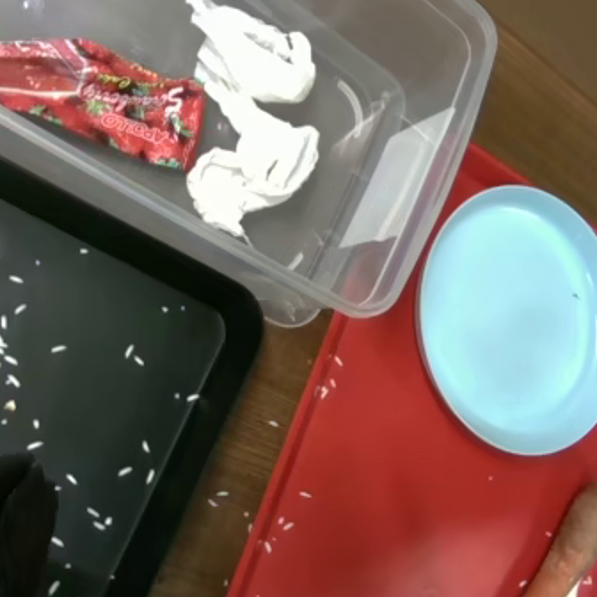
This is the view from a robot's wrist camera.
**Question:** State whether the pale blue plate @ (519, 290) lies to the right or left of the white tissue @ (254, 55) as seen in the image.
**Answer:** Right

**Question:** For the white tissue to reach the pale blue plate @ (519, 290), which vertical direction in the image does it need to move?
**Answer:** Down

